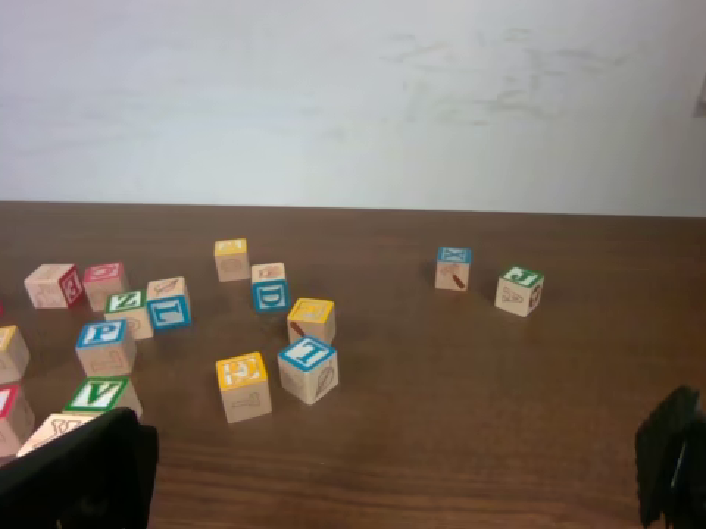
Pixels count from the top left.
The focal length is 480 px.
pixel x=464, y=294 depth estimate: 457 mm
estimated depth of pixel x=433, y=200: 632 mm
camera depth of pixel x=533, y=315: 425 mm
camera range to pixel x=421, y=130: 588 mm
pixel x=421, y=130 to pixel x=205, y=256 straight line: 299 mm
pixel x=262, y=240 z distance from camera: 569 mm
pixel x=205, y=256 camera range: 535 mm
